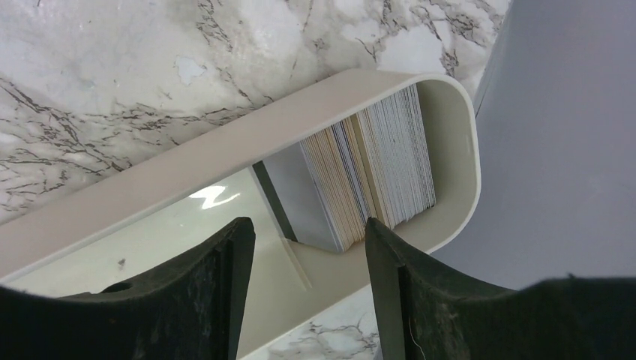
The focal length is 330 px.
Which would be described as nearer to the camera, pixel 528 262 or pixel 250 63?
pixel 250 63

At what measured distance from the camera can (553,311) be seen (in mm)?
33

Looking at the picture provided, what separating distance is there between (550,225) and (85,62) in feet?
1.046

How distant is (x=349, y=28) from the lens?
0.674 ft

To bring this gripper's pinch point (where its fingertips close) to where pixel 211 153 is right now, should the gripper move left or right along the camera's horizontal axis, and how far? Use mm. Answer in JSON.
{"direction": "left", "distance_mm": 47}

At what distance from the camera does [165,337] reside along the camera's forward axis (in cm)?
6.5

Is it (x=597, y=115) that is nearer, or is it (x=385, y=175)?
(x=385, y=175)

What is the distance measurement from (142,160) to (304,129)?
0.110 m

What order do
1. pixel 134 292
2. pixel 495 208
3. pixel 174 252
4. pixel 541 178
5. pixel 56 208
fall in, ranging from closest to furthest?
1. pixel 134 292
2. pixel 56 208
3. pixel 174 252
4. pixel 541 178
5. pixel 495 208

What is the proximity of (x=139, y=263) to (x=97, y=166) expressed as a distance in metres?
0.069

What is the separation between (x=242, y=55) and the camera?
188mm

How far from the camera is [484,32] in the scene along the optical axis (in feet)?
0.797

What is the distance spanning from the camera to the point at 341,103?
15.1 centimetres

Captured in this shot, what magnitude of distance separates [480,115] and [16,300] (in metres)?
0.311

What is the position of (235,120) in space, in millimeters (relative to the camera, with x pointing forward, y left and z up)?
(200, 52, 38)

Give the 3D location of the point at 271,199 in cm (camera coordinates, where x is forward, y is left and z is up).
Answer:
(22.4, 3.3, -1.2)

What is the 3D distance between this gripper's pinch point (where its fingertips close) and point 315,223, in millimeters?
54

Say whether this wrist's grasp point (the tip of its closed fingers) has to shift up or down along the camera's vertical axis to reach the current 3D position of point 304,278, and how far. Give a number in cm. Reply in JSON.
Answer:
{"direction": "down", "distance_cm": 4.0}

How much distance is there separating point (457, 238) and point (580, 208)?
0.099 meters

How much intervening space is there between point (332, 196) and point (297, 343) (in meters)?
0.176

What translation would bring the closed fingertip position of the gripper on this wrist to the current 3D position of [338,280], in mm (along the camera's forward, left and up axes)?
(40, -16, -39)

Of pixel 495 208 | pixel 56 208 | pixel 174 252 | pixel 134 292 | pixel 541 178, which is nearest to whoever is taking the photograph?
pixel 134 292

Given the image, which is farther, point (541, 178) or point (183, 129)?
point (541, 178)

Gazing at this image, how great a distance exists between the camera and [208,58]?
0.183m

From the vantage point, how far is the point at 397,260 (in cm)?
9.1

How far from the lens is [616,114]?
0.218m

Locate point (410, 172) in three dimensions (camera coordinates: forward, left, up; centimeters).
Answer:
(19.6, -5.5, 0.5)
